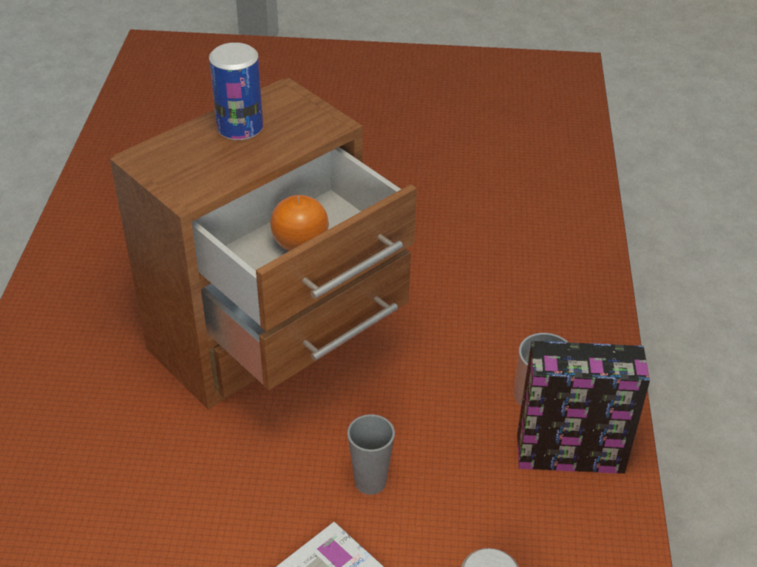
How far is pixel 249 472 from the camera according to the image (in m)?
1.579

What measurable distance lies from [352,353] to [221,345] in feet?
0.861

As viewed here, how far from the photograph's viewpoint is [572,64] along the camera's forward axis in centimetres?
240.8

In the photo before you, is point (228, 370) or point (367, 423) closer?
point (367, 423)

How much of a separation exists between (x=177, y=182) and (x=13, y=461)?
492 mm

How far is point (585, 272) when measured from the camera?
1906 mm

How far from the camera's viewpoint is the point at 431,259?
192.5 cm

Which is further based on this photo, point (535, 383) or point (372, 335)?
point (372, 335)

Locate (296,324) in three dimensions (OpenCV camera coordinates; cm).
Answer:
(-11.2, 5.6, 147.3)

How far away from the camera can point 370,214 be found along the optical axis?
144.8cm

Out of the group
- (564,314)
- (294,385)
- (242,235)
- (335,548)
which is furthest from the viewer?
(564,314)

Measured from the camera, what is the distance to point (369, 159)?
2.142 m

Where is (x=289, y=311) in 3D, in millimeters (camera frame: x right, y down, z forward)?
(-118, 38, 1437)

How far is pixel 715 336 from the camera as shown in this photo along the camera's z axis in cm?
272.6

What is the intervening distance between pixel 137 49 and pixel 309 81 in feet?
1.348

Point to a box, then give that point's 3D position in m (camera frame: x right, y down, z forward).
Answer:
(581, 406), at (0.278, 0.168, 1.489)

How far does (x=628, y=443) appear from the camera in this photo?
153.7cm

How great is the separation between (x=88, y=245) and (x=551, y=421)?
2.985 feet
